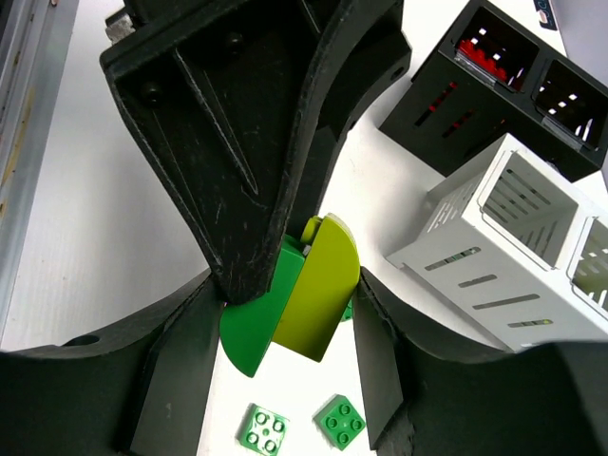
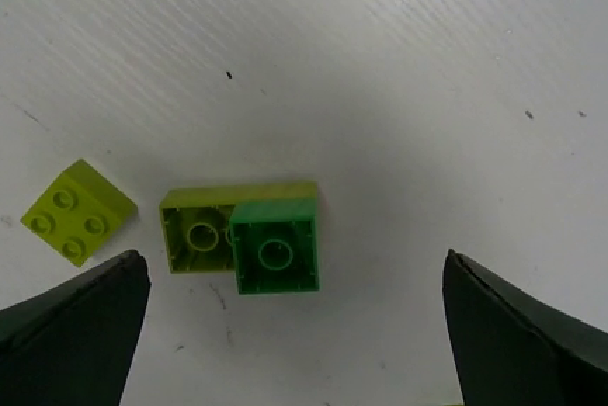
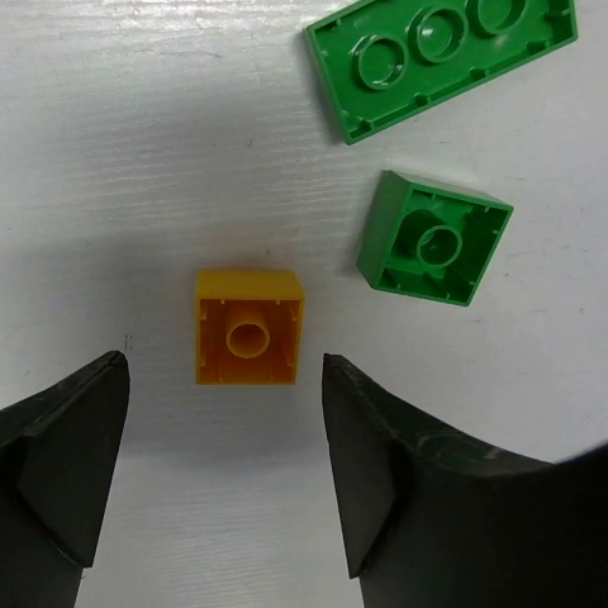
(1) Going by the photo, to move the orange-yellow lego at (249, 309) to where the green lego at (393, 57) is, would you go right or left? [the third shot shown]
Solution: right
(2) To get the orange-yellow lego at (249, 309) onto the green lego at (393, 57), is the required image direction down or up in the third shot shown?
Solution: up
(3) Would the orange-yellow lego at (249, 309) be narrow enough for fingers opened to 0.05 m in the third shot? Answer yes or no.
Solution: yes
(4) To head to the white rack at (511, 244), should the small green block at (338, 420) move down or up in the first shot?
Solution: up
